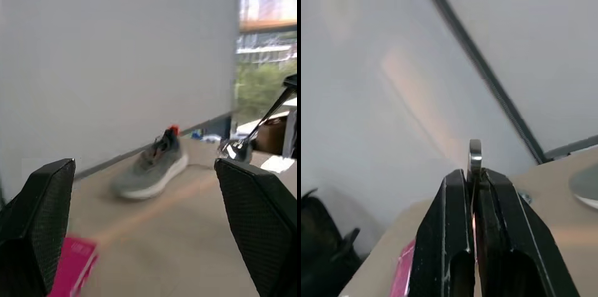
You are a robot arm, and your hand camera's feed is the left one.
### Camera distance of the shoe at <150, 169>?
60.4 cm

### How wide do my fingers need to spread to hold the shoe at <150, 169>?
9.9 cm

